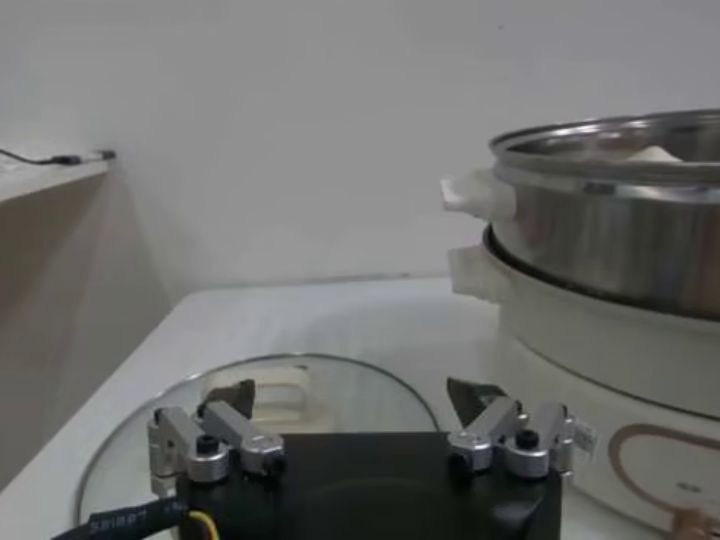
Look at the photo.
need distance the point at (x=84, y=173) to the point at (x=27, y=349)
Report lengths in meters. Answer: 0.369
Nearer to camera: the point at (x=317, y=392), or the point at (x=27, y=349)? Answer: point at (x=317, y=392)
Looking at this photo, what's the depth of the point at (x=229, y=112) (meters)? Answer: 0.650
Depth of the point at (x=191, y=222) from the viewer (meters)? Answer: 0.703
delta depth the point at (x=56, y=429) vs the point at (x=84, y=173) (meters)? Answer: 0.215
Compute the depth of the point at (x=423, y=175) in camera coordinates. Report lengths in meters. Answer: 0.670
